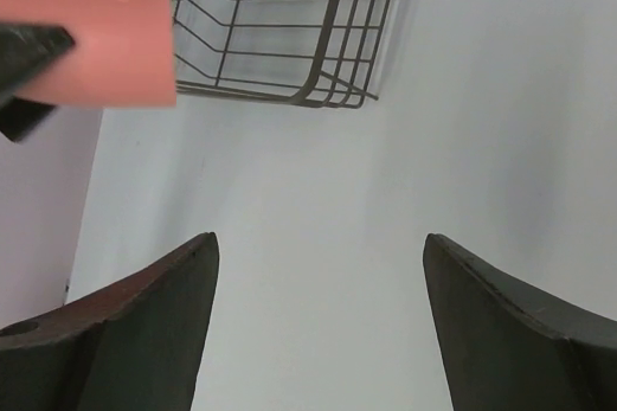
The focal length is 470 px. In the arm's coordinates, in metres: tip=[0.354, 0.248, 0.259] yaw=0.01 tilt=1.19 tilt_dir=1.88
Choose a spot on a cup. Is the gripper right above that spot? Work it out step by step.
Cup: pixel (88, 15)
Spot straight below the gripper: (511, 264)
Gap right in the image ≈ -0.144 m
Gap up in the image ≈ 0.127 m
Image right, in the arm's axes = (cos(yaw), sin(yaw)) = (cos(0.01), sin(0.01)) = (1.000, 0.010)
Image up, in the arm's axes = (-sin(yaw), cos(yaw)) = (-0.010, 1.000)
Move = gap right * image right + gap up * image up = -0.144 * (1.000, 0.010) + 0.127 * (-0.010, 1.000) = (-0.145, 0.126) m
New position = tip + move = (0.354, 0.248) + (-0.145, 0.126) = (0.209, 0.374) m
Distance to move = sqrt((-0.145)^2 + 0.126^2) = 0.192 m
Lined up (within 0.02 m)? 0.192 >= 0.02, so no
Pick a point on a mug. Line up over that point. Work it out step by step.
Mug: pixel (117, 33)
Spot straight below the gripper: (511, 264)
Gap right in the image ≈ -0.137 m
Gap up in the image ≈ 0.121 m
Image right, in the arm's axes = (cos(yaw), sin(yaw)) = (cos(0.01), sin(0.01)) = (1.000, 0.010)
Image up, in the arm's axes = (-sin(yaw), cos(yaw)) = (-0.010, 1.000)
Move = gap right * image right + gap up * image up = -0.137 * (1.000, 0.010) + 0.121 * (-0.010, 1.000) = (-0.138, 0.120) m
New position = tip + move = (0.354, 0.248) + (-0.138, 0.120) = (0.216, 0.368) m
Distance to move = sqrt((-0.138)^2 + 0.120^2) = 0.183 m
Lined up before the move (within 0.02 m)? 0.183 >= 0.02, so no
